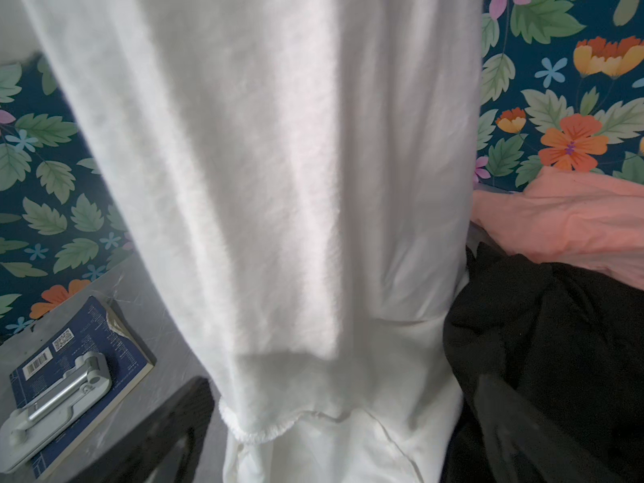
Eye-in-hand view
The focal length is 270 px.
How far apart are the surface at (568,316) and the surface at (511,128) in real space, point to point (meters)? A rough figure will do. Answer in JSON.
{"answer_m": 0.32}

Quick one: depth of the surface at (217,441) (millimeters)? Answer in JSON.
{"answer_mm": 293}

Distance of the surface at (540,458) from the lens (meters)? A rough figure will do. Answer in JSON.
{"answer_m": 0.07}

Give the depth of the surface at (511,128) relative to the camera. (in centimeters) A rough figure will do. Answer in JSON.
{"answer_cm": 37}

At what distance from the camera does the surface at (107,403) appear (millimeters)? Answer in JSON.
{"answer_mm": 347}

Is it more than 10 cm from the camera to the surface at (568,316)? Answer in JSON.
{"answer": true}

